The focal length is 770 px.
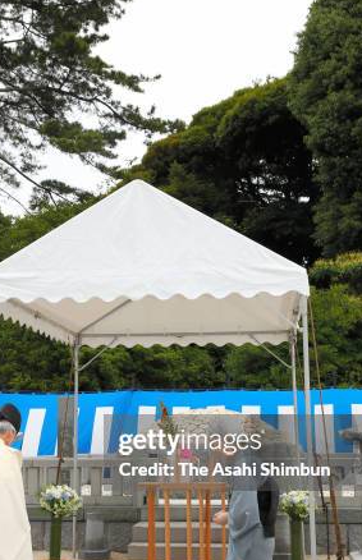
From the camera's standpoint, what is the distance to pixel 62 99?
18544mm

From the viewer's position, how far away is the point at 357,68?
22.8m

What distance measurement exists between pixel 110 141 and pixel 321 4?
10582 millimetres

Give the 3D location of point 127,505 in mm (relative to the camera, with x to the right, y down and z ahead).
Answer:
(-663, 2788, 9337)

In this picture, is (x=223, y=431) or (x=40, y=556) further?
(x=40, y=556)

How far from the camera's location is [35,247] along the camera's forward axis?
6874 millimetres

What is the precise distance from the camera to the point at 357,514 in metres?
8.97

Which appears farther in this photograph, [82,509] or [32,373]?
[32,373]

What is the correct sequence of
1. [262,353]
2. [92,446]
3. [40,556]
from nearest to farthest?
1. [40,556]
2. [92,446]
3. [262,353]

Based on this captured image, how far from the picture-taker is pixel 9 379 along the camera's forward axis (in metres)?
18.7

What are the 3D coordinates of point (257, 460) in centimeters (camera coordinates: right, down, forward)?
(47, 110, 461)

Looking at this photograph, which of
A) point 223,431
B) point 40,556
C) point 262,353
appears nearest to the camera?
point 223,431

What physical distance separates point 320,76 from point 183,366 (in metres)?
10.0

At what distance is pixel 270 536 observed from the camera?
4.57 m

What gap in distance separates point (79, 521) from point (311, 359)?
869 cm

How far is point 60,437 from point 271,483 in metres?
5.57

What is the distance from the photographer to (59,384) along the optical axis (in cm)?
1811

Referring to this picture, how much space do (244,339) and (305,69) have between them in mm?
16348

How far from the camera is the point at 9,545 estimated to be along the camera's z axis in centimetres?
511

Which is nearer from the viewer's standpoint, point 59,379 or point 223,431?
point 223,431

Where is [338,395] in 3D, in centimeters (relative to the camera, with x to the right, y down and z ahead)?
(282, 208, 1370)

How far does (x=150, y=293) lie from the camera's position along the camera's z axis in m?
6.44

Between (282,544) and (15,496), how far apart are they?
4399mm
